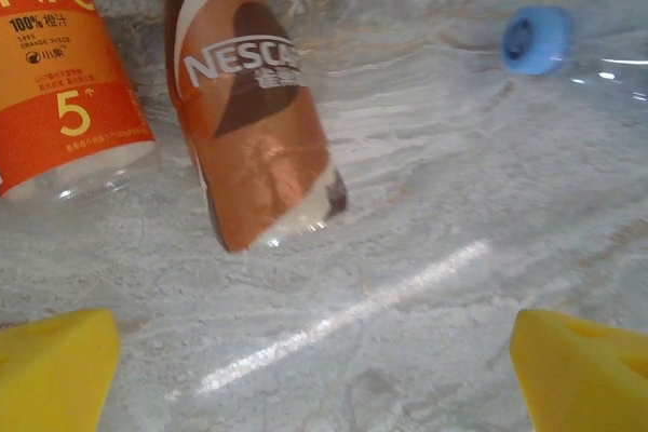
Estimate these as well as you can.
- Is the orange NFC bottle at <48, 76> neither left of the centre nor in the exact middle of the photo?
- no
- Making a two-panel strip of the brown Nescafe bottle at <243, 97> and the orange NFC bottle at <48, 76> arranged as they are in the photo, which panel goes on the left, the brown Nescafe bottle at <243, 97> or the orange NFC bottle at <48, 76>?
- the orange NFC bottle
